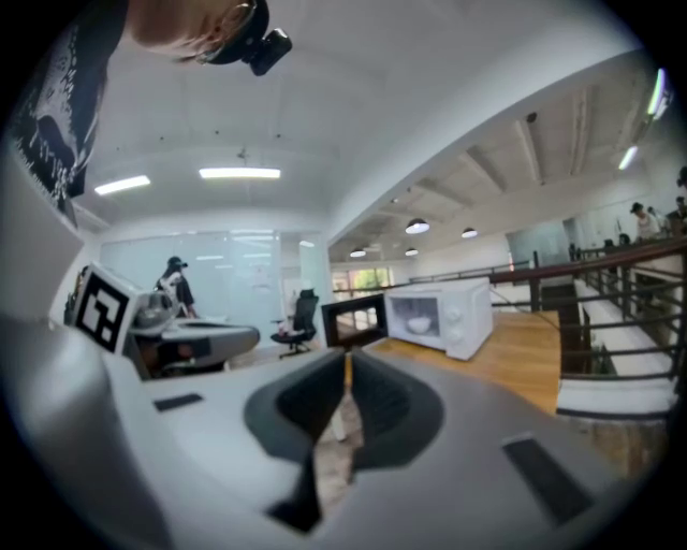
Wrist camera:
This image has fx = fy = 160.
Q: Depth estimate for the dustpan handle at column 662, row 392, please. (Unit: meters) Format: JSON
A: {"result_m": null}
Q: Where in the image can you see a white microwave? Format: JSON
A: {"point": [456, 313]}
